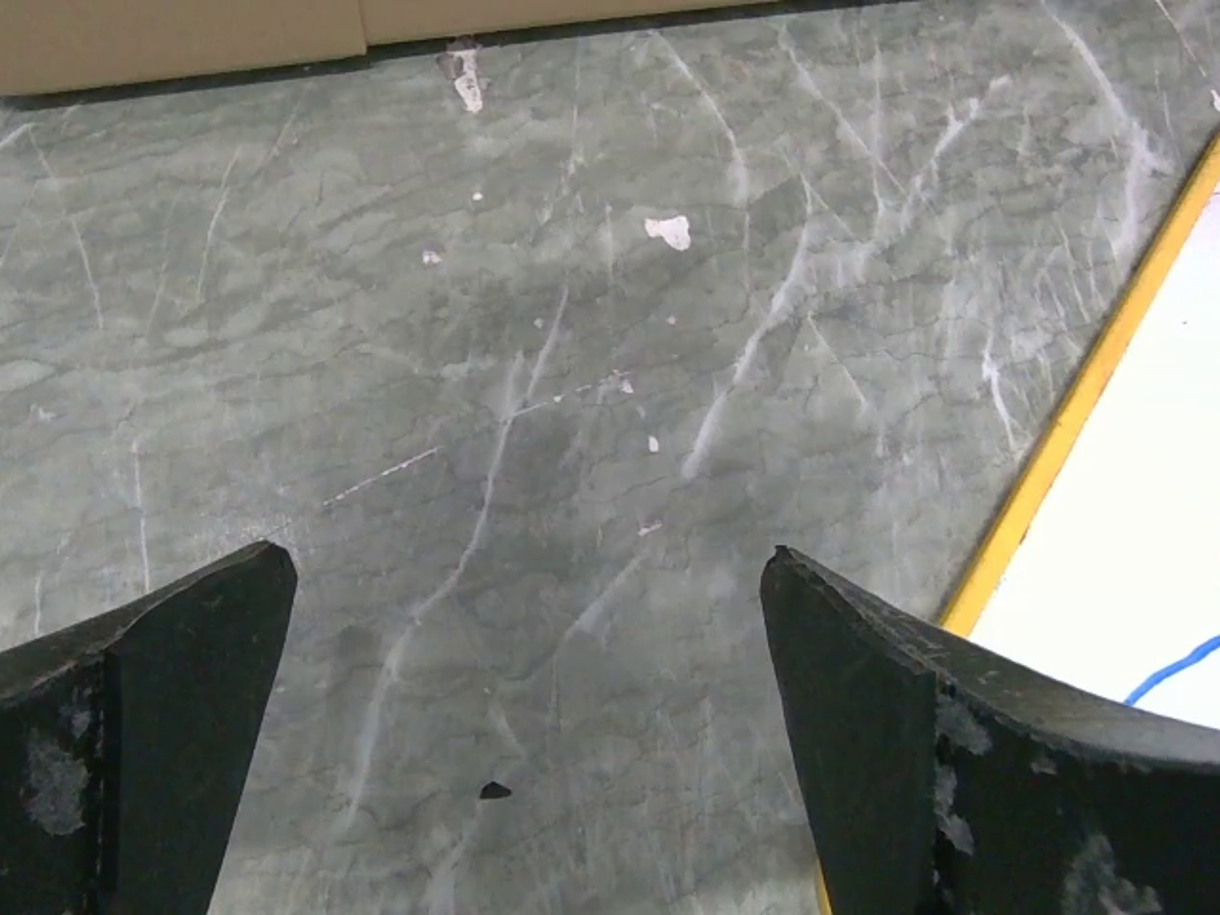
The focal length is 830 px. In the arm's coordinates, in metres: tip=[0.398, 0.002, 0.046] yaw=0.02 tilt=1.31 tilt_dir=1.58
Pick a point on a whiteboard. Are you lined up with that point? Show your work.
Whiteboard: pixel (1167, 582)
Spot straight below the gripper: (521, 605)
Error right in the image ≈ 0.149 m
Error up in the image ≈ 0.007 m
Image right, in the arm's axes = (cos(yaw), sin(yaw)) = (cos(0.02), sin(0.02)) = (1.000, 0.020)
Image up, in the arm's axes = (-sin(yaw), cos(yaw)) = (-0.020, 1.000)
Move = error right × image right + error up × image up = 0.149 × (1.000, 0.020) + 0.007 × (-0.020, 1.000) = (0.149, 0.010) m
New position = tip + move = (0.398, 0.002) + (0.149, 0.010) = (0.547, 0.012) m
Distance to move = √(0.149² + 0.010²) = 0.149 m
Lined up (within 0.02 m)? 0.149 ≥ 0.02, so no
